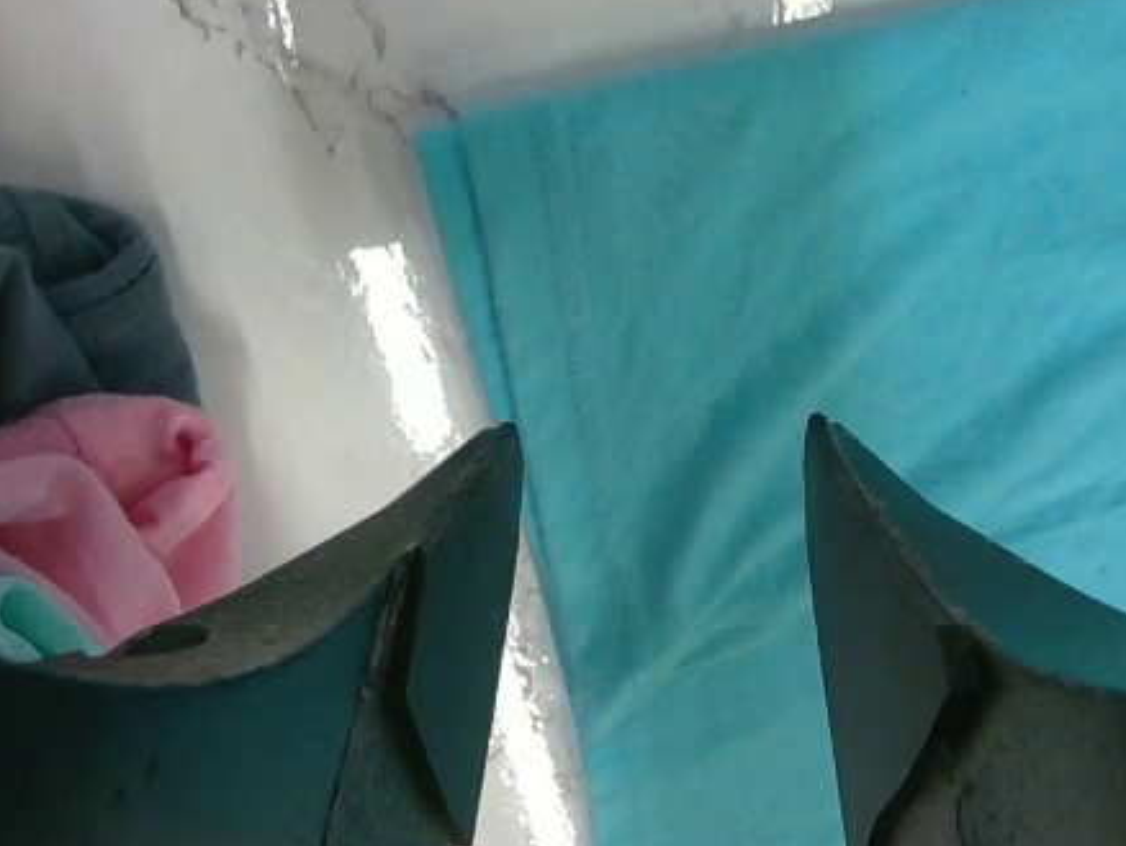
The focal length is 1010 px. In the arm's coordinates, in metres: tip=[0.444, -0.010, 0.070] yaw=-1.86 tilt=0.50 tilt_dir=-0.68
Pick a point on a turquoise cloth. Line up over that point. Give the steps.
Turquoise cloth: at (1106, 240)
Where the gripper would land: (601, 301)
Offset right in the picture ≈ 0.113 m
Offset up in the picture ≈ 0.003 m
Picture right, in the arm's axes = (cos(yaw), sin(yaw)) = (cos(-1.86), sin(-1.86)) = (-0.285, -0.958)
Picture up, in the arm's axes = (-sin(yaw), cos(yaw)) = (0.958, -0.285)
Move = offset right × picture right + offset up × picture up = 0.113 × (-0.285, -0.958) + 0.003 × (0.958, -0.285) = (-0.029, -0.109) m
Target = tip + move = (0.444, -0.010) + (-0.029, -0.109) = (0.415, -0.119) m
Distance to move = √((-0.029)² + (-0.109)²) = 0.113 m
Lined up before moving (within 0.02 m)? 0.113 ≥ 0.02, so no
